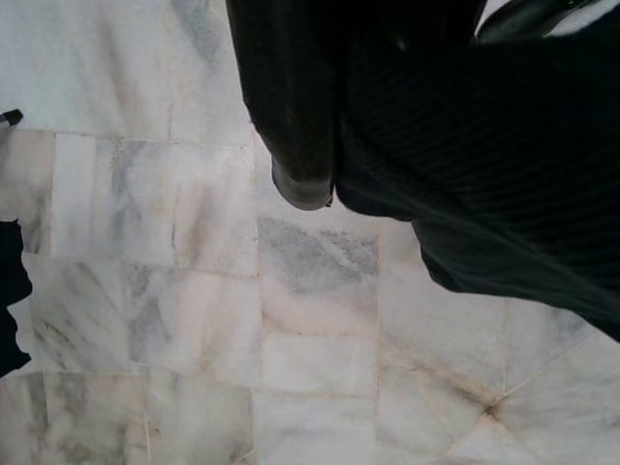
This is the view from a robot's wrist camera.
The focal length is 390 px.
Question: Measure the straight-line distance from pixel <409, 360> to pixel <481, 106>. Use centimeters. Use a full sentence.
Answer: The estimated distance from pixel <481, 106> to pixel <409, 360> is 77.7 cm.

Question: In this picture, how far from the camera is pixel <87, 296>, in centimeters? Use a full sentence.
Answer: In this image, the depth of pixel <87, 296> is roughly 94.1 cm.

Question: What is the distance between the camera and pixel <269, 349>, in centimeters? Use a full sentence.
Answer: The camera is separated from pixel <269, 349> by 85.1 cm.

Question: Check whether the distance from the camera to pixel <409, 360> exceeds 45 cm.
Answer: yep

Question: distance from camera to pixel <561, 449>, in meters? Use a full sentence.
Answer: The distance between the lens and pixel <561, 449> is 0.738 m.

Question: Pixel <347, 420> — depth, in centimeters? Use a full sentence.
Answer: Pixel <347, 420> is at a depth of 84.4 cm.

